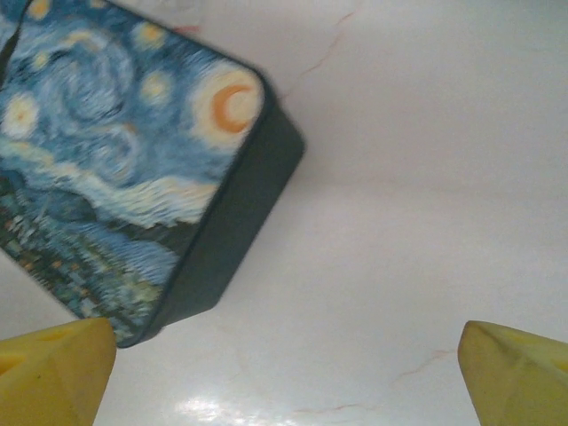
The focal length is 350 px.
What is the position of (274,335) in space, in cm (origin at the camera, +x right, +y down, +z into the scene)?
(-0.4, 7.0, 19.9)

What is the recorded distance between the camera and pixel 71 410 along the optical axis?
78 mm

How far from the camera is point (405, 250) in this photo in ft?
0.60

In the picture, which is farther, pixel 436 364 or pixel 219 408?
pixel 219 408

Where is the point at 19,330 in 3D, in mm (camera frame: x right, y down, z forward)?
(-191, 85, 250)

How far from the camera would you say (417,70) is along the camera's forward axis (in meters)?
0.19

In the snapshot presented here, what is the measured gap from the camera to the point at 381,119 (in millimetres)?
194

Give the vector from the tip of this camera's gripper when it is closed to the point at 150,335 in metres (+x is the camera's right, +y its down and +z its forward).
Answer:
(-0.057, 0.018, 0.052)

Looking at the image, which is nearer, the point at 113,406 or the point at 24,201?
the point at 24,201

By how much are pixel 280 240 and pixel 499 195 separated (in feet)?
0.38

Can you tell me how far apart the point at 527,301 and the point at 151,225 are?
0.18m

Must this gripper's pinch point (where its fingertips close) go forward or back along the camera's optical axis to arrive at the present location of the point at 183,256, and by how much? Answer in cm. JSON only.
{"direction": "forward", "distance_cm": 4.3}

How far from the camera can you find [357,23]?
202 millimetres

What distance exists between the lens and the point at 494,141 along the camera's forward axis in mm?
177

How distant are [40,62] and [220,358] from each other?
0.18m

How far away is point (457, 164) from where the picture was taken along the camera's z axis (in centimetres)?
18.1

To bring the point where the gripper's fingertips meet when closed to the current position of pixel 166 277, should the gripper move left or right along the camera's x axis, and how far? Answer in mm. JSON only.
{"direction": "left", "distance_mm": 47}

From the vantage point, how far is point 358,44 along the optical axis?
0.20m

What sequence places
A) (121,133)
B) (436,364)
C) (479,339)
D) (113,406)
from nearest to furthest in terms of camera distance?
(479,339) → (121,133) → (436,364) → (113,406)

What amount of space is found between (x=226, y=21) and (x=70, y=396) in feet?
0.73

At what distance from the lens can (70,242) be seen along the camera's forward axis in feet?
0.50

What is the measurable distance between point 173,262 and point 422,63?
0.17 meters

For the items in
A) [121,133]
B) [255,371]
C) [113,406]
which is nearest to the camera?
[121,133]

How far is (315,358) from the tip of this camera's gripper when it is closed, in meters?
0.11

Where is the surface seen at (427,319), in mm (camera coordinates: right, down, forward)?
(75, 55, 178)

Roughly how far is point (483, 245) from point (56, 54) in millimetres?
227

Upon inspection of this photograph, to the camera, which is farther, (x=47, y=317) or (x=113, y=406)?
(x=47, y=317)
